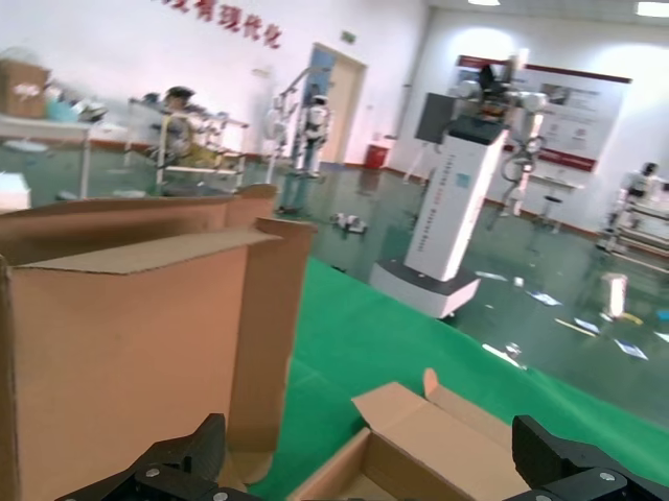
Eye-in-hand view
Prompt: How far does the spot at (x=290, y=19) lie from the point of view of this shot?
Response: 19.2 feet or so.

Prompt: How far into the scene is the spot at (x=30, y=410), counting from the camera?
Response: Roughly 0.7 feet from the viewpoint.

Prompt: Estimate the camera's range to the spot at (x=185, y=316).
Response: That's 1.0 feet.

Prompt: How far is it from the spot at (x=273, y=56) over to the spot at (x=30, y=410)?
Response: Estimated: 21.1 feet.

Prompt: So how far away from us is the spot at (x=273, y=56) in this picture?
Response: I'd estimate 19.3 feet.

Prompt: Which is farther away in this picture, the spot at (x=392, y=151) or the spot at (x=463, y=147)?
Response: I'd go with the spot at (x=392, y=151).

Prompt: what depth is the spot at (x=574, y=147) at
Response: That's 19.4 feet.

